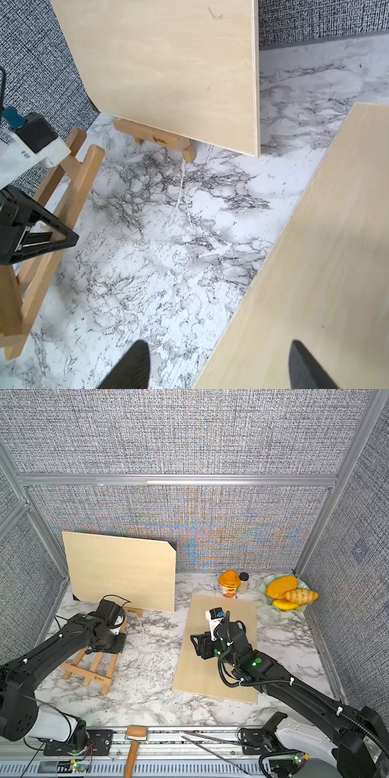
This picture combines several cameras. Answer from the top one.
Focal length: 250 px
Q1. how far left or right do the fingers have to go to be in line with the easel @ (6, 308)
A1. The sideways correction needed to align the end effector with the easel @ (6, 308) is 10.0 inches left.

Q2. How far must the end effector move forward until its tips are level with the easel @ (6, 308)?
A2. The forward offset of the easel @ (6, 308) from the gripper's fingertips along the gripper's axis is 6.0 inches.

